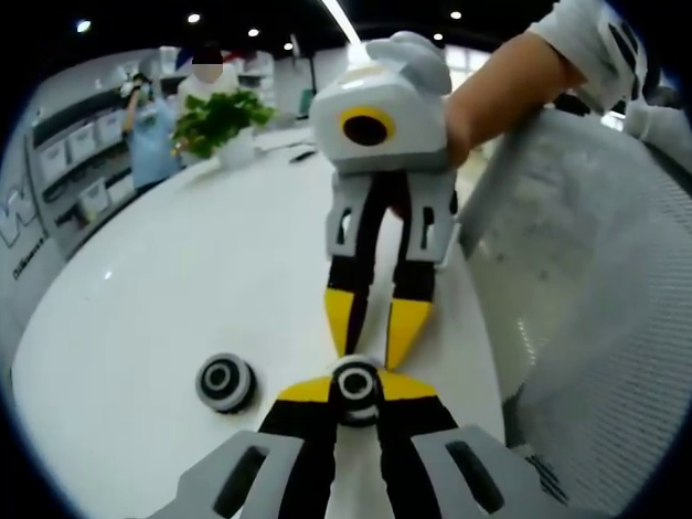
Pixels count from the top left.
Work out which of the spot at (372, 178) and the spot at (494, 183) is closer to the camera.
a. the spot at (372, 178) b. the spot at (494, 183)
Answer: a
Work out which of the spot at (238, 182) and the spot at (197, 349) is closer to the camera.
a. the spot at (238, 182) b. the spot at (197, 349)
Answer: b
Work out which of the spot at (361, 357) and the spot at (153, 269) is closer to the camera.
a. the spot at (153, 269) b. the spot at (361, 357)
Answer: b
